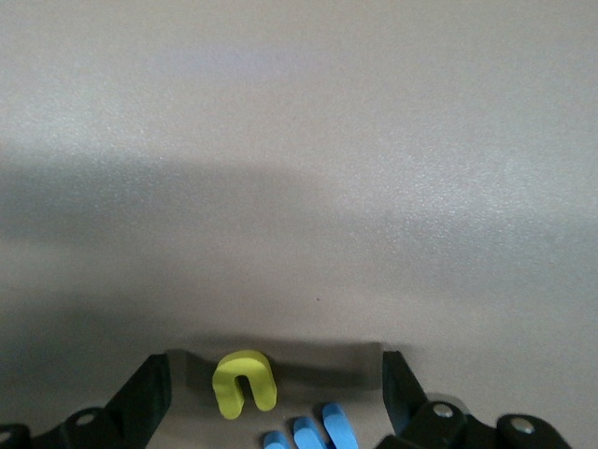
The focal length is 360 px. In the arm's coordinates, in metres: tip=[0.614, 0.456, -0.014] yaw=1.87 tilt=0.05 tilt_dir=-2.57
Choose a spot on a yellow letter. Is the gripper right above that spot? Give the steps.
Yellow letter: pixel (244, 363)
Spot straight below the gripper: (277, 357)
Gap right in the image ≈ -0.012 m
Gap up in the image ≈ 0.007 m
Image right, in the arm's axes = (cos(yaw), sin(yaw)) = (cos(1.87), sin(1.87)) = (-0.295, 0.956)
Image up, in the arm's axes = (-sin(yaw), cos(yaw)) = (-0.956, -0.295)
Move = gap right × image right + gap up × image up = -0.012 × (-0.295, 0.956) + 0.007 × (-0.956, -0.295) = (-0.003, -0.014) m
New position = tip + move = (0.614, 0.456) + (-0.003, -0.014) = (0.611, 0.442) m
Length of the move = √((-0.003)² + (-0.014)²) = 0.014 m
Lined up (within 0.02 m)? 0.014 < 0.02, so yes
